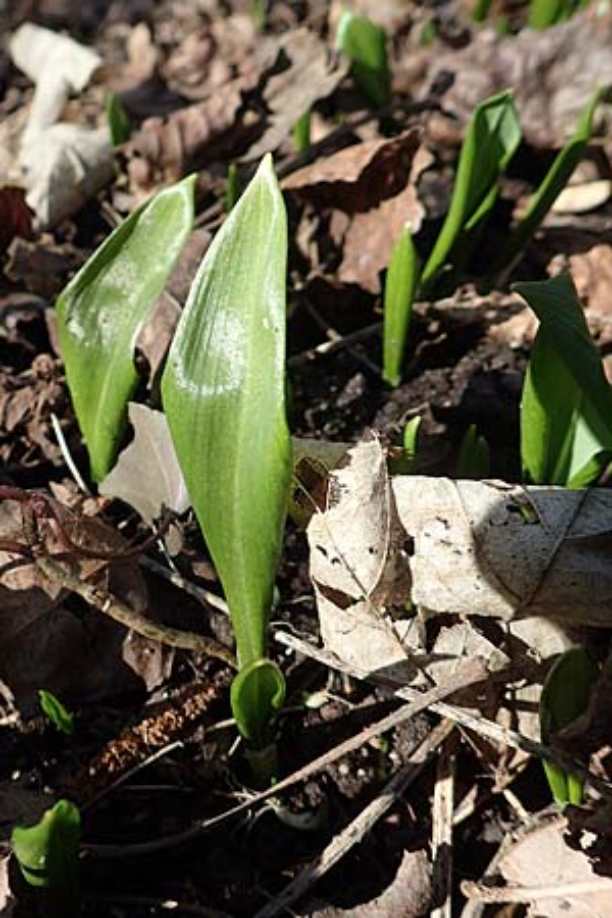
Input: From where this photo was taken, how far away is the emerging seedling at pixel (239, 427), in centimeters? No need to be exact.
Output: 31
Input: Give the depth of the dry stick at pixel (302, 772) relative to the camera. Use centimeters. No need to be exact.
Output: 34
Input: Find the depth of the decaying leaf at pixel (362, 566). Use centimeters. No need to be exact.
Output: 34
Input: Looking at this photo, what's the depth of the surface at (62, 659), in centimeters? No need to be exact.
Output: 35
